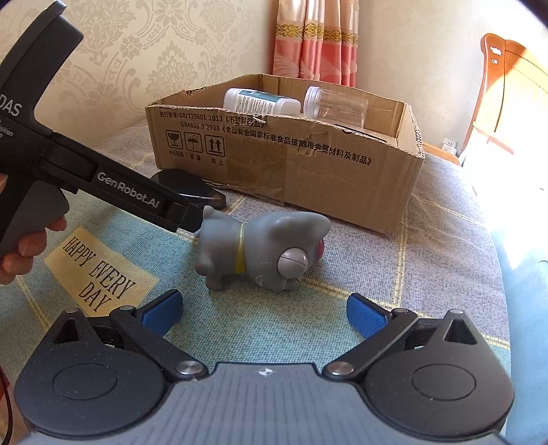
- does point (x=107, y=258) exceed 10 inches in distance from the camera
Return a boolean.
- False
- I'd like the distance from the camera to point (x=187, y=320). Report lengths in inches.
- The distance between the lens and point (x=187, y=320) is 5.6 inches.
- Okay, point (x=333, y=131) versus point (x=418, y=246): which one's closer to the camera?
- Measured from the camera, the closer of point (x=333, y=131) and point (x=418, y=246) is point (x=333, y=131).
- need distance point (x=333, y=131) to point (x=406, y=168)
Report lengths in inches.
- Measured in 3D, the distance from point (x=333, y=131) to point (x=406, y=168) is 2.2 inches.
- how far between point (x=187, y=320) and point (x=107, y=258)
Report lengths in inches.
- Going straight from point (x=187, y=320) to point (x=107, y=258) covers 3.6 inches.
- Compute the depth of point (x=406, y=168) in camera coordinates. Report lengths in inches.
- Point (x=406, y=168) is at a depth of 5.9 inches.
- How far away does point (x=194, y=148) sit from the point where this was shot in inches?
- From the lens, point (x=194, y=148) is about 8.7 inches away.
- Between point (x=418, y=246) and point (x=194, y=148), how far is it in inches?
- Point (x=194, y=148) and point (x=418, y=246) sit about 8.6 inches from each other.
